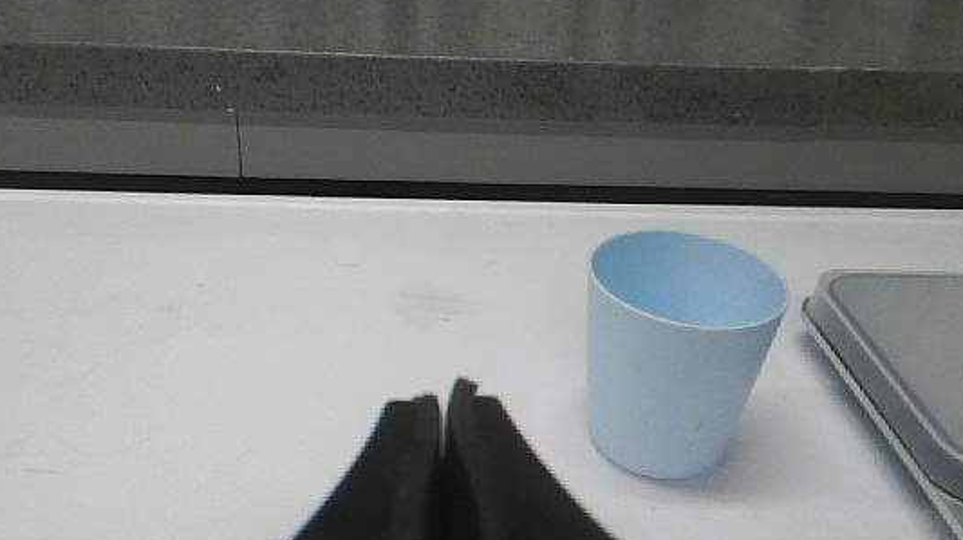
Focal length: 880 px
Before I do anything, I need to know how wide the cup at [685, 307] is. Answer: 6.6 centimeters
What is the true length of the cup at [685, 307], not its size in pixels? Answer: 10.2 centimeters
